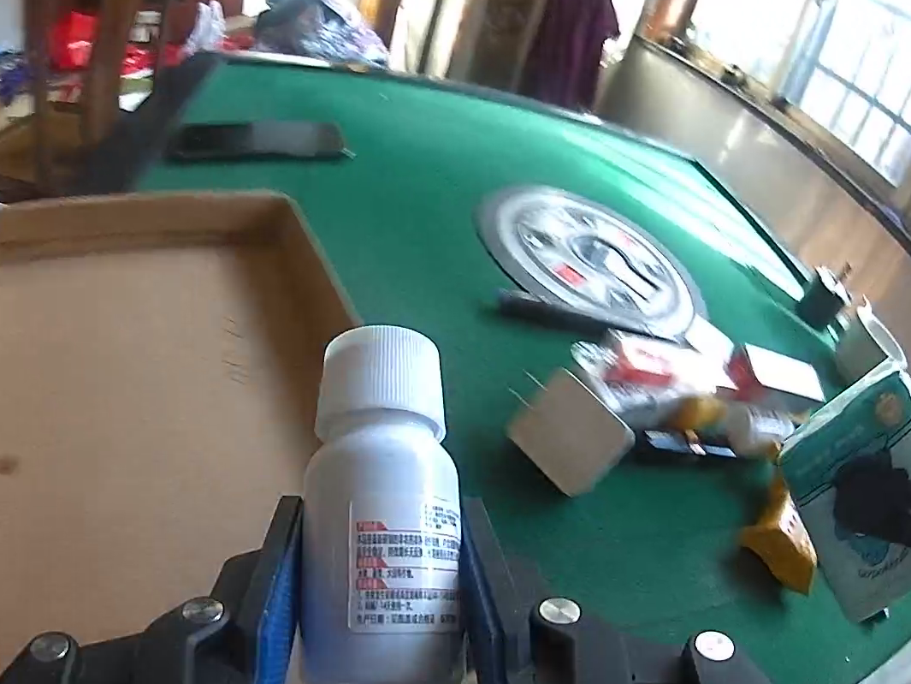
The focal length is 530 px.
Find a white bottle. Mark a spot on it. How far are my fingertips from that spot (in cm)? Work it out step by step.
Where the fingertips would meet: pixel (381, 511), depth ≈ 13.1 cm
White bottle: pixel (383, 514), depth ≈ 9.7 cm
Forward = object depth − fingertip depth = 9.7 − 13.1 = -3.4 cm
Right of the fingertips ≈ 0.1 cm
Down from the fingertips ≈ -0.8 cm
Straight-line distance = √(forward² + right² + down²) = √((-3.4)² + 0.1² + (-0.8)²) = 3.5 cm
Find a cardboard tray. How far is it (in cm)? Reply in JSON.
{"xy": [117, 417], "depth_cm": 22.3}
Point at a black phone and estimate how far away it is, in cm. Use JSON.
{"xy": [203, 143], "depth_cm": 42.6}
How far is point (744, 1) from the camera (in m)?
1.211
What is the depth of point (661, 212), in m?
0.553
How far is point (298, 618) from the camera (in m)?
0.096
